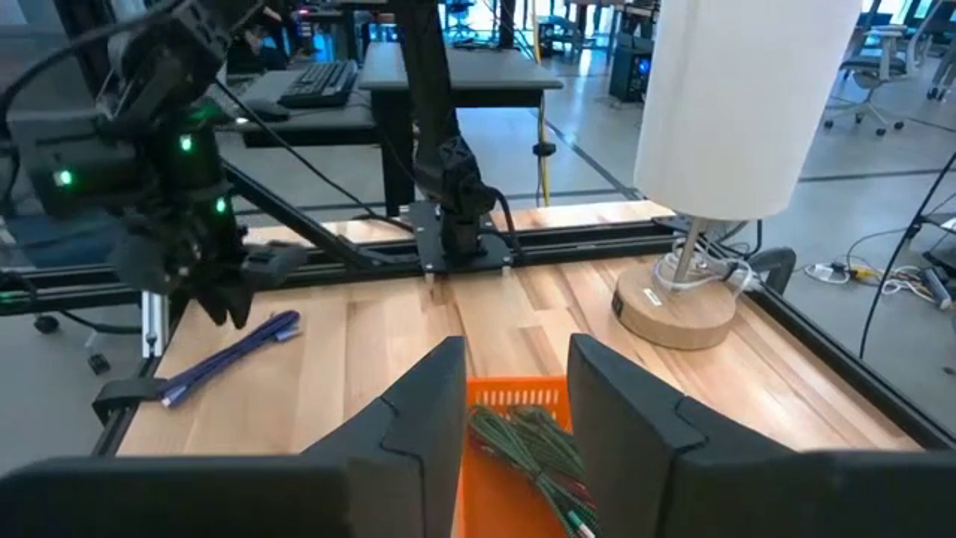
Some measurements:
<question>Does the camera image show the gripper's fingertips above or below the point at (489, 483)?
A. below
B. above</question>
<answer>B</answer>
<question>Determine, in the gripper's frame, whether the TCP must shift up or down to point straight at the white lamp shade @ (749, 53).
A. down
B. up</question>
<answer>B</answer>
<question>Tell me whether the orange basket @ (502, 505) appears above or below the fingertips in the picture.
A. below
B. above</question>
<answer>A</answer>
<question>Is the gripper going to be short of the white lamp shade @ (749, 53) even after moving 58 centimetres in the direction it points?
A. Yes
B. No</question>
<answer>B</answer>
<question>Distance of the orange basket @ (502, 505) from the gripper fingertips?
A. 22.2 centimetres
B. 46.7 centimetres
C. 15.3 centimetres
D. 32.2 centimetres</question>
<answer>D</answer>
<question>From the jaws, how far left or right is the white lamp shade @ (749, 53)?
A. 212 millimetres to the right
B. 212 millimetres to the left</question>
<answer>A</answer>
